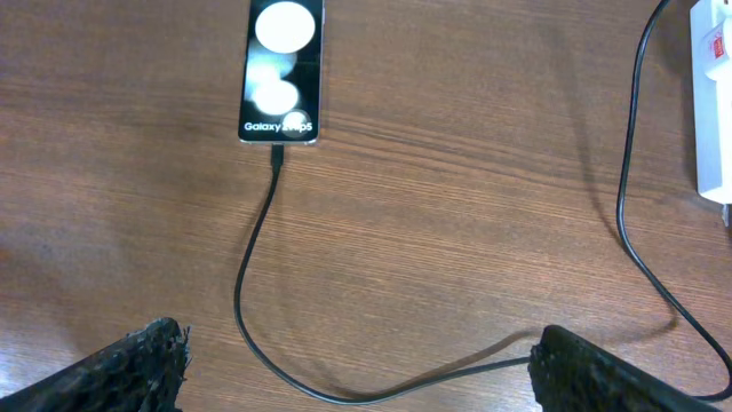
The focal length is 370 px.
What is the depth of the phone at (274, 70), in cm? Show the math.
True size ≈ 7.1 cm
Edges: (244, 69), (321, 73)
Apparent size = sqrt((321 - 244)^2 + (73 - 69)^2) = 77 px
Depth = focal length * true size / apparent size = 370 * 7.1 / 77 = 34.1 cm
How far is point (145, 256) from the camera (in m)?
0.305
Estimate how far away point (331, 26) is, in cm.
36.5
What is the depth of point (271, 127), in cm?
33.0
